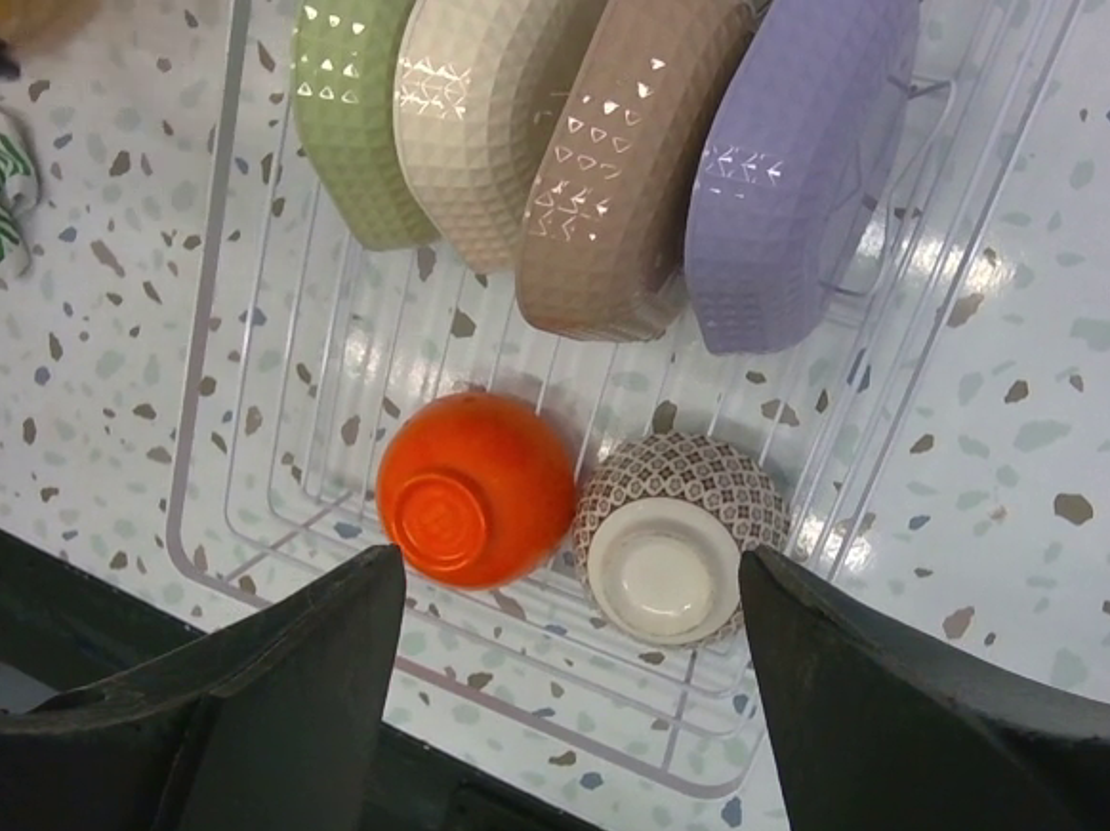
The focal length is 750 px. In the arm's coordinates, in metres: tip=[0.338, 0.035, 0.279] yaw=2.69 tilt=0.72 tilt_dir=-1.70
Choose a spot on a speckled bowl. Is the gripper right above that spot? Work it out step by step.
Speckled bowl: at (698, 471)
Spot straight below the gripper: (706, 404)
Error right in the picture ≈ 0.003 m
Error up in the picture ≈ -0.025 m
Picture right, in the arm's axes = (cos(yaw), sin(yaw)) = (cos(2.69), sin(2.69)) = (-0.900, 0.436)
Picture up, in the arm's axes = (-sin(yaw), cos(yaw)) = (-0.436, -0.900)
Move = error right × picture right + error up × picture up = 0.003 × (-0.900, 0.436) + (-0.025) × (-0.436, -0.900) = (0.008, 0.024) m
Target = tip + move = (0.338, 0.035) + (0.008, 0.024) = (0.346, 0.059) m
Length of the move = √(0.008² + 0.024²) = 0.025 m
Lined up (within 0.02 m)? 0.025 ≥ 0.02, so no
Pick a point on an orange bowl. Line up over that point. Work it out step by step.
Orange bowl: at (477, 494)
Spot straight below the gripper: (706, 404)
Error right in the picture ≈ -0.100 m
Error up in the picture ≈ -0.039 m
Picture right, in the arm's axes = (cos(yaw), sin(yaw)) = (cos(2.69), sin(2.69)) = (-0.900, 0.436)
Picture up, in the arm's axes = (-sin(yaw), cos(yaw)) = (-0.436, -0.900)
Move = error right × picture right + error up × picture up = -0.100 × (-0.900, 0.436) + (-0.039) × (-0.436, -0.900) = (0.107, -0.009) m
Target = tip + move = (0.338, 0.035) + (0.107, -0.009) = (0.445, 0.026) m
Length of the move = √(0.107² + (-0.009)²) = 0.107 m
Lined up before moving (within 0.02 m)? 0.107 ≥ 0.02, so no
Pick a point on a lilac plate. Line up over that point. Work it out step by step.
Lilac plate: at (803, 138)
Spot straight below the gripper: (706, 404)
Error right in the picture ≈ 0.041 m
Error up in the picture ≈ 0.101 m
Picture right, in the arm's axes = (cos(yaw), sin(yaw)) = (cos(2.69), sin(2.69)) = (-0.900, 0.436)
Picture up, in the arm's axes = (-sin(yaw), cos(yaw)) = (-0.436, -0.900)
Move = error right × picture right + error up × picture up = 0.041 × (-0.900, 0.436) + 0.101 × (-0.436, -0.900) = (-0.081, -0.073) m
Target = tip + move = (0.338, 0.035) + (-0.081, -0.073) = (0.257, -0.038) m
Length of the move = √((-0.081)² + (-0.073)²) = 0.109 m
Lined up before moving (within 0.02 m)? 0.109 ≥ 0.02, so no
